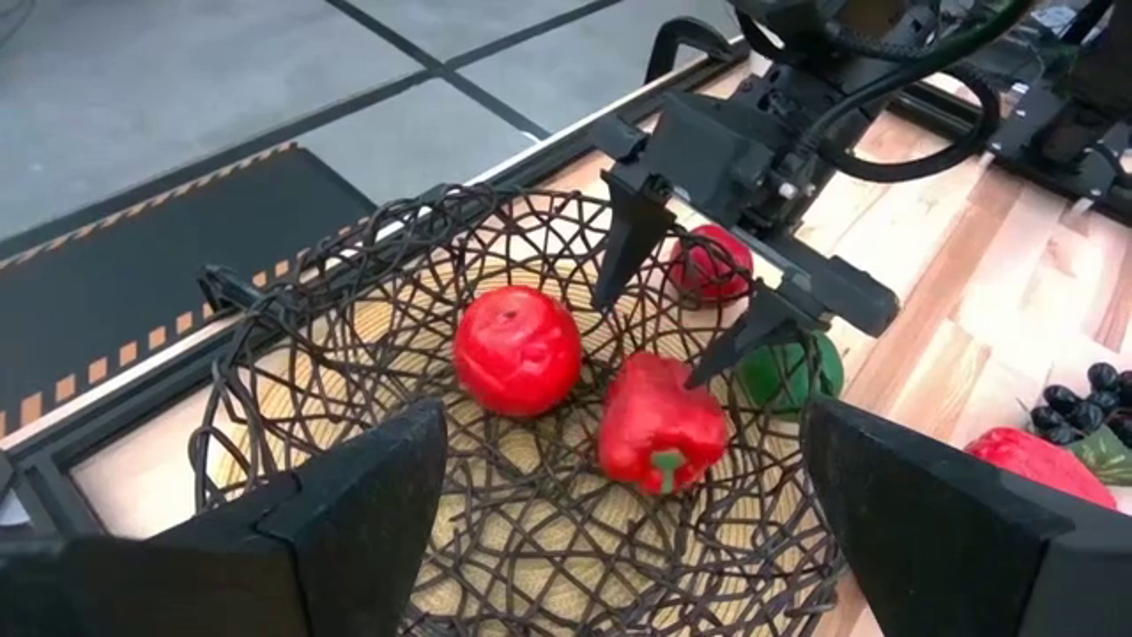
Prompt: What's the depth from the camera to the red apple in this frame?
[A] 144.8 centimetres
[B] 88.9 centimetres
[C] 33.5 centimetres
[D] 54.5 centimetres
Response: [C]

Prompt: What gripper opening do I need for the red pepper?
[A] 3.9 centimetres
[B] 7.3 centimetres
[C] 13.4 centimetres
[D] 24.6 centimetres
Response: [B]

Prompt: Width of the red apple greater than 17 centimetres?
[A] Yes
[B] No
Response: [B]

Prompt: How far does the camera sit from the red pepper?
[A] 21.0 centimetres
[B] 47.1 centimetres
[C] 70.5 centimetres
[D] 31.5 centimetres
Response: [D]

